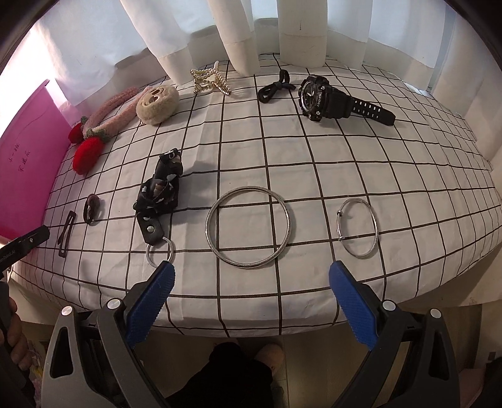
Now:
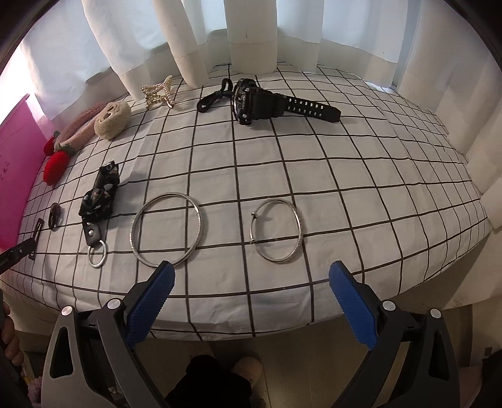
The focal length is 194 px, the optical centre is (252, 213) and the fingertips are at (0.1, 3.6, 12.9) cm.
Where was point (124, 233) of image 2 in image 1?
[196, 229]
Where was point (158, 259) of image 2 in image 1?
[243, 257]
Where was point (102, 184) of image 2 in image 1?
[164, 174]
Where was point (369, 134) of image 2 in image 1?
[417, 140]
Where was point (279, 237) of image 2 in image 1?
[360, 234]
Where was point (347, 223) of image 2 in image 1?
[408, 223]
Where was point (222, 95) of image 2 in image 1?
[282, 86]
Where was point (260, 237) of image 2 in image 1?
[345, 234]
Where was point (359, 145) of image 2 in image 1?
[411, 150]
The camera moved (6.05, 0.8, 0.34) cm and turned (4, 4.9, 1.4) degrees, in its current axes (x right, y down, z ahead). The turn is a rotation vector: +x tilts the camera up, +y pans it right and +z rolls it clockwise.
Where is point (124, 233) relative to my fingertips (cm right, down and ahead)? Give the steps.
In image 1: (196, 229)
Lens distortion: too large to triangulate
Depth by eye: about 15.7 cm
Right of the camera: about -12.3 cm
Down from the camera: about 1.9 cm
From the fingertips = (right, down, depth) - fingertips = (-12.3, 1.9, 15.7) - (0.1, 3.6, 12.9) = (-12.4, -1.7, 2.8) cm
Would the fingertips close on that exact spot? no
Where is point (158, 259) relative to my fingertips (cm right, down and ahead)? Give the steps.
In image 1: (243, 257)
Lens distortion: too large to triangulate
Depth by eye: about 14.6 cm
Right of the camera: about -7.9 cm
Down from the camera: about 3.8 cm
From the fingertips = (right, down, depth) - fingertips = (-7.9, 3.8, 14.6) - (0.1, 3.6, 12.9) = (-8.0, 0.2, 1.7) cm
Would the fingertips close on that exact spot? no
